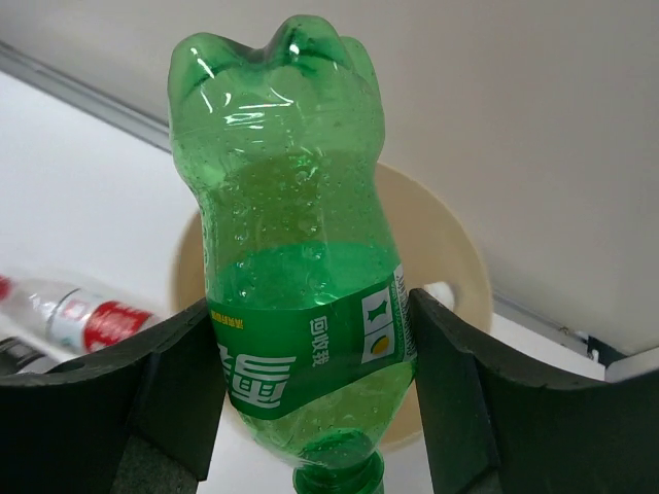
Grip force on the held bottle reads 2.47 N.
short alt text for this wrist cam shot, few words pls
Gripper holding an upside-down green bottle
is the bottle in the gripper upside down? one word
Yes
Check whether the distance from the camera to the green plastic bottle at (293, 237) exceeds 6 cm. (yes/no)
yes
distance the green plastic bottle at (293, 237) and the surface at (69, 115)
A straight line from the green plastic bottle at (293, 237) to the surface at (69, 115) would be 69.6 cm long.
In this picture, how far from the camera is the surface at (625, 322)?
From where the picture was taken, the surface at (625, 322) is about 53.5 cm away.
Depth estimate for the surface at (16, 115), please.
From where the picture was taken, the surface at (16, 115) is about 61.1 cm away.
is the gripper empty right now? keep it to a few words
No, it's holding something.
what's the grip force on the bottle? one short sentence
The grip force on the bottle is 2.47 N.
